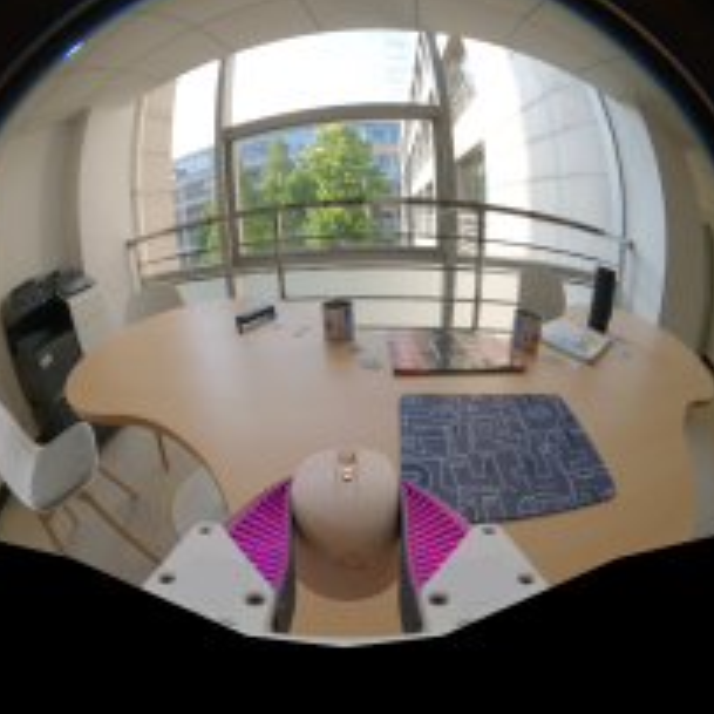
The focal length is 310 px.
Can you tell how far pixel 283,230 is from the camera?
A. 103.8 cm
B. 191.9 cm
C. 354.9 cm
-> B. 191.9 cm
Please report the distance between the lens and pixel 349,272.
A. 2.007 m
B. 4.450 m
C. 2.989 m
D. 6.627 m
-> A. 2.007 m
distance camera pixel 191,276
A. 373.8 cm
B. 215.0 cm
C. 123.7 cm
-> B. 215.0 cm
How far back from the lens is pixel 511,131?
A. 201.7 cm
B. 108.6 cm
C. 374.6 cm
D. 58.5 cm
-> A. 201.7 cm
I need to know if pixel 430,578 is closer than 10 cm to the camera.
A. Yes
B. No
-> A. Yes
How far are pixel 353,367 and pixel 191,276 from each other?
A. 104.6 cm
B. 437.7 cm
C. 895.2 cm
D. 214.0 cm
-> D. 214.0 cm
